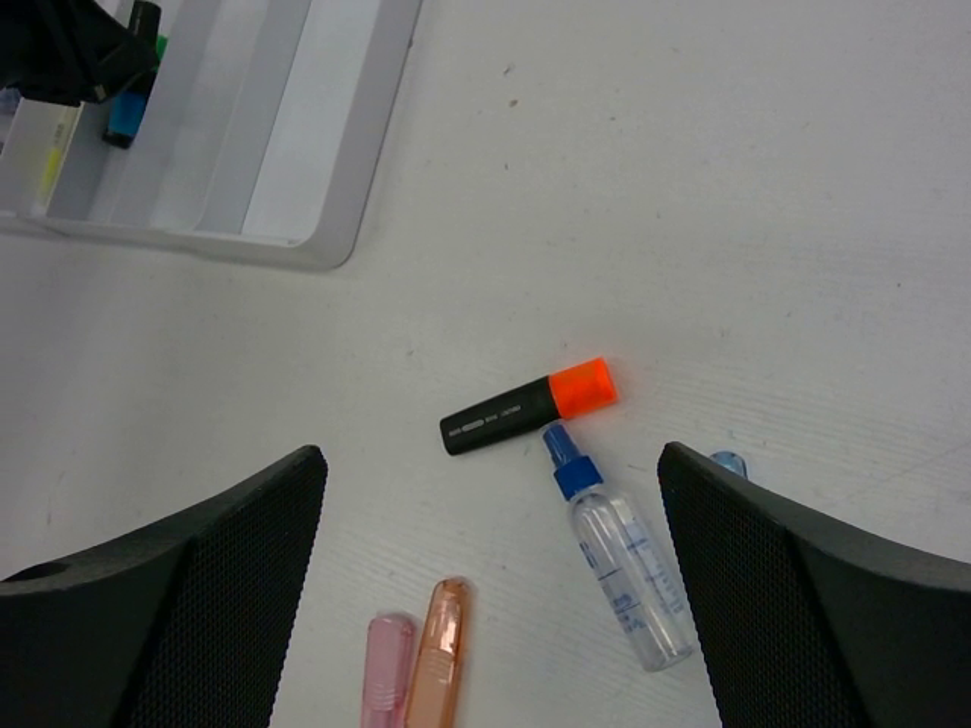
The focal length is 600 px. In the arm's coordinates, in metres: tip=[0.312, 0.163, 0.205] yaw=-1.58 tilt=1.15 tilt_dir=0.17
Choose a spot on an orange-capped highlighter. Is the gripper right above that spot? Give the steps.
Orange-capped highlighter: at (524, 410)
Going straight down, the gripper lands at: (623, 485)
Error right in the image ≈ -0.051 m
Error up in the image ≈ 0.042 m
Image right, in the arm's axes = (cos(yaw), sin(yaw)) = (cos(-1.58), sin(-1.58)) = (-0.009, -1.000)
Image up, in the arm's axes = (-sin(yaw), cos(yaw)) = (1.000, -0.009)
Move = error right · image right + error up · image up = -0.051 · (-0.009, -1.000) + 0.042 · (1.000, -0.009) = (0.042, 0.051) m
Goal = tip + move = (0.312, 0.163) + (0.042, 0.051) = (0.354, 0.214) m
Length of the move = √(0.042² + 0.051²) = 0.066 m
Lined up (within 0.02 m)? 0.066 ≥ 0.02, so no
